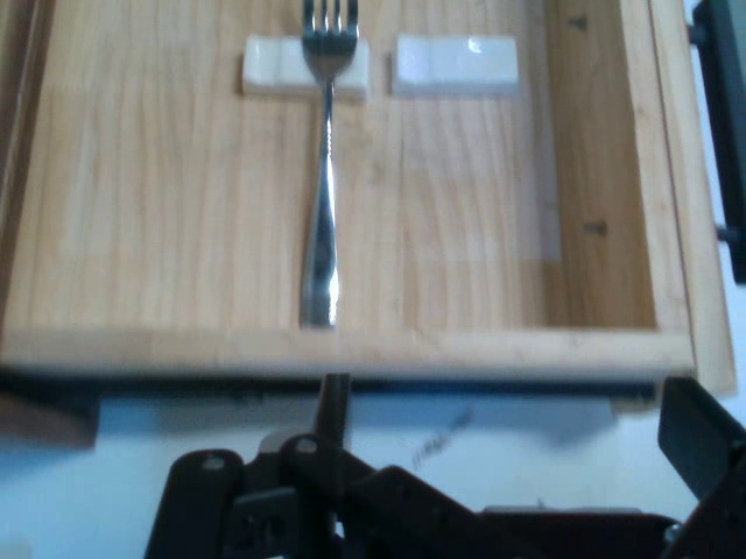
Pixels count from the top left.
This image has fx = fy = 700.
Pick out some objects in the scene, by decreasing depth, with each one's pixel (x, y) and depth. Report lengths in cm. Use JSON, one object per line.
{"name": "white rectangular block", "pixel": [423, 65], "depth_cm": 41.9}
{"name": "white rectangular block", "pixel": [272, 65], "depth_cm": 41.1}
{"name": "silver metal fork", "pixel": [329, 49], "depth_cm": 41.0}
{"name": "wooden drawer", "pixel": [155, 217], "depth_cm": 39.8}

